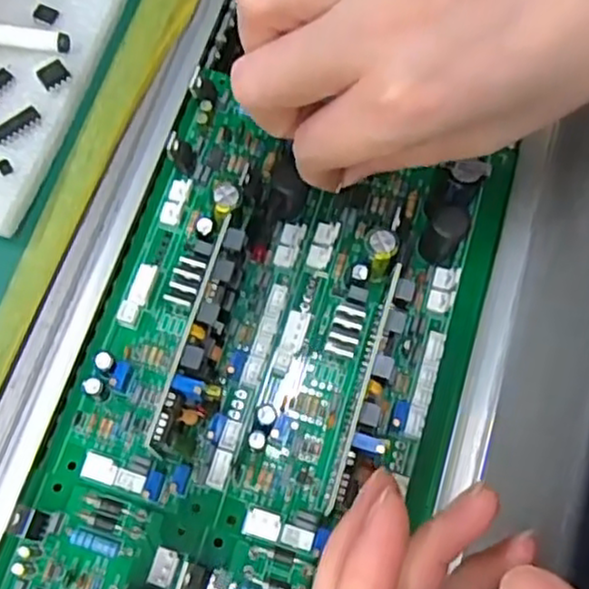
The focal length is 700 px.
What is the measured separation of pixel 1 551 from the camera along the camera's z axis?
0.21m

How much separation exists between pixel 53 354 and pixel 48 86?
104 millimetres

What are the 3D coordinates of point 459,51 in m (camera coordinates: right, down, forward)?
(0.042, -0.063, 0.194)

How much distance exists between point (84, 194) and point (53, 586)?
0.14m

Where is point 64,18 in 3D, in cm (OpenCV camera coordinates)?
(-9.3, -11.0, 28.2)

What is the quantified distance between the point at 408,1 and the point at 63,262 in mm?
146

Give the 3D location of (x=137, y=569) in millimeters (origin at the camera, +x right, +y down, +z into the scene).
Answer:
(-54, 94, 229)

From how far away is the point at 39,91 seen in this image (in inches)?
10.53

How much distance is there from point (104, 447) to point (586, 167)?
0.20 metres

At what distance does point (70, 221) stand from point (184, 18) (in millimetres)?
104

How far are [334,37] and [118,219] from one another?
0.12 m

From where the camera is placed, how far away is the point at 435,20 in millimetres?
195

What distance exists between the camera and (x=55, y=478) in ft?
0.78

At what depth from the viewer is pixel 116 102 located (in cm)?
27.7

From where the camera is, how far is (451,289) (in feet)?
0.88

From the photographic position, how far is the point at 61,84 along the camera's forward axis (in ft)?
0.88

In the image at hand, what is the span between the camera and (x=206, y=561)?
232 millimetres

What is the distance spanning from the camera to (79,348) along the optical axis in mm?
256
